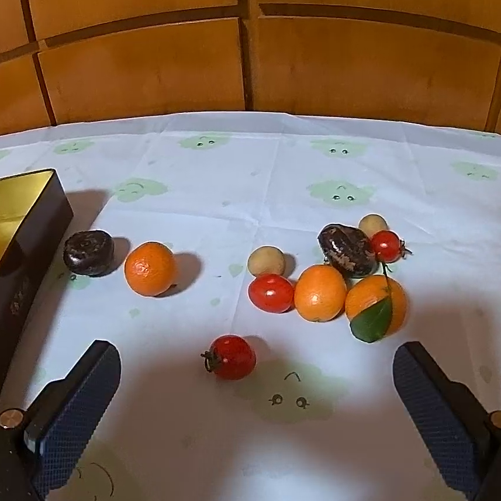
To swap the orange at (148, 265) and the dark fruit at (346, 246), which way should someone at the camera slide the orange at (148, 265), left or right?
right

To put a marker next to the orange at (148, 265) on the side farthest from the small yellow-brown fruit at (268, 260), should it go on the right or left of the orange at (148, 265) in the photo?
left

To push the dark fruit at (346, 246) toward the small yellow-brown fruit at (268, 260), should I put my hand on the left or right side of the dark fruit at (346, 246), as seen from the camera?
right

